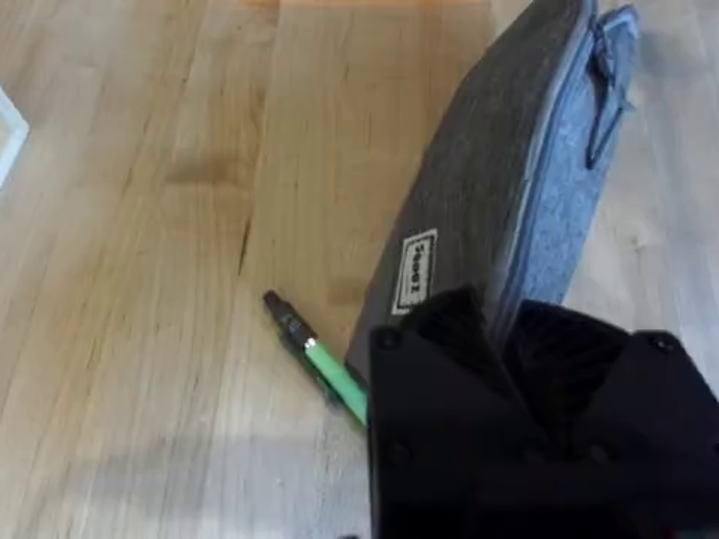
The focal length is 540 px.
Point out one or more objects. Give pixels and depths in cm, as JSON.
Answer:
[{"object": "bag", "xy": [511, 195], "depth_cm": 20.1}, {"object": "light green pen", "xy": [324, 372], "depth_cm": 24.7}]

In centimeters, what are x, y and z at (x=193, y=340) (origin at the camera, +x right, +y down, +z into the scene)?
(-7.8, 3.4, 25.6)

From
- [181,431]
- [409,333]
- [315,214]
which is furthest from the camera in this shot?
[315,214]

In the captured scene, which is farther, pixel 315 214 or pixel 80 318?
pixel 315 214

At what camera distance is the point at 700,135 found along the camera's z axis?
33.8 cm

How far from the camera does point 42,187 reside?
0.28 m

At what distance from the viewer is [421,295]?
21.5 centimetres

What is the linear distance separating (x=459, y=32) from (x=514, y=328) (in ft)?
0.81

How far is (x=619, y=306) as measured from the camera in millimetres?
285

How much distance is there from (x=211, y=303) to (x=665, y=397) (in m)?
0.20

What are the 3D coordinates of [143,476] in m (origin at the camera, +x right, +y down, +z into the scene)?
(-0.092, 0.088, 0.231)

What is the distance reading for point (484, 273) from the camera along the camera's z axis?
19.5cm

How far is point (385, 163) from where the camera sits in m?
0.31

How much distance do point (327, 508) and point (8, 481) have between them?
134 millimetres

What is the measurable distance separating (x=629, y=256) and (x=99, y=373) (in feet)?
0.90

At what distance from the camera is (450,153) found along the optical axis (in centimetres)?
24.3

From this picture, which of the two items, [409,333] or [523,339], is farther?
[523,339]

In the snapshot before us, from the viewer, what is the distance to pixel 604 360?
146mm
